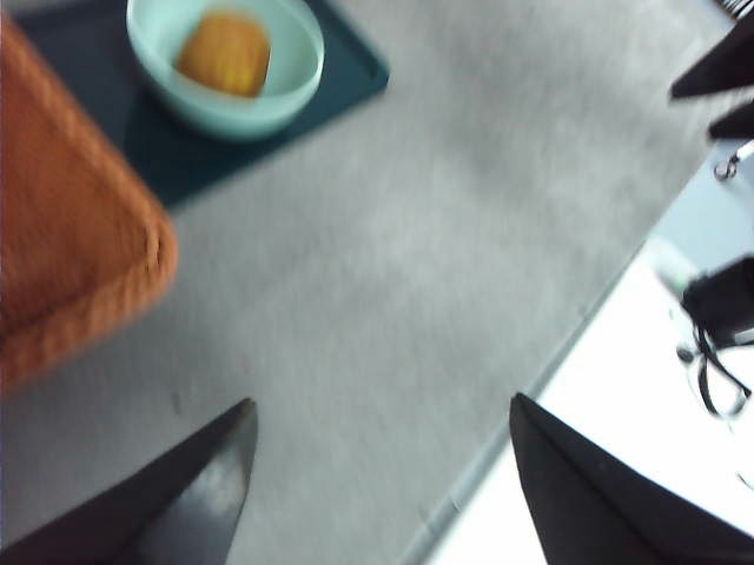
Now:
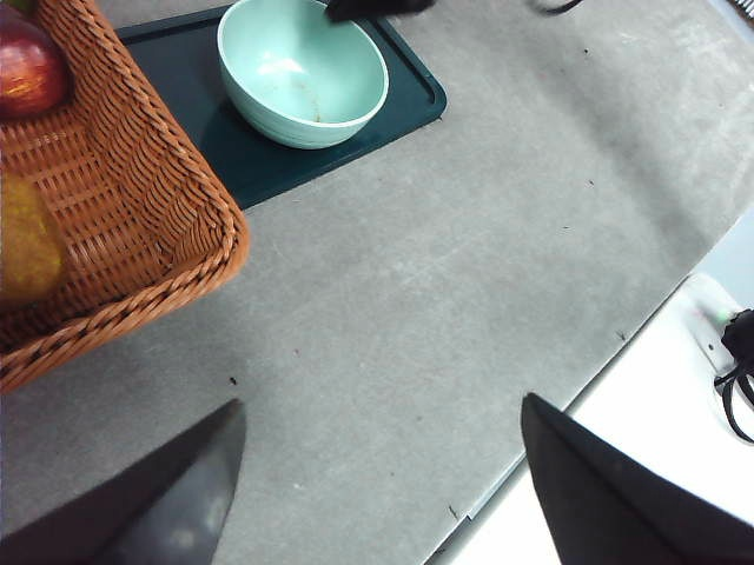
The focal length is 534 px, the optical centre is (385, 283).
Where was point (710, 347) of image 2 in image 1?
[671, 316]
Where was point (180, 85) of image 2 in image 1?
[91, 72]
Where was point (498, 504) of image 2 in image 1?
[468, 498]
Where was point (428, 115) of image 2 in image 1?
[371, 90]
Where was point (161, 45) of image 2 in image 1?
[66, 27]
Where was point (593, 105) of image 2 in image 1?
[541, 70]
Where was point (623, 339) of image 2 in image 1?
[583, 313]
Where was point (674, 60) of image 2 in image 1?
[620, 18]
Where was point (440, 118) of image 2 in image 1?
[384, 93]
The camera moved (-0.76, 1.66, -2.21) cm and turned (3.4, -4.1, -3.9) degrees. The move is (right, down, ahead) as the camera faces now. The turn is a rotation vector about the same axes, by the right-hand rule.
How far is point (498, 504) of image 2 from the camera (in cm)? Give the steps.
Match in image 1: (468, 498)
Lens distortion: small
Without the rotation = (468, 498) rotated by (-3.4, 4.1, 3.9) degrees = (494, 546)
Disparity in y = 546 − 504 = 42 px
Pixels from centre = 546 − 283 = 263 px
Depth = (focal length × move down − pixels from centre × move ahead) / disparity = (534 × 1.66 − 263 × (-2.21)) / 42 = (886.44 − (-581.23)) / 42 = 1467.67 / 42 = 34.9 cm
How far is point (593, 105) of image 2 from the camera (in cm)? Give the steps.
Match in image 1: (541, 70)
Lens distortion: small
Without the rotation = (541, 70) rotated by (-3.4, 4.1, 3.9) degrees = (593, 114)
Disparity in y = 114 − 105 = 9 px, too small to triangulate
Depth by eye ≈ 58.6 cm
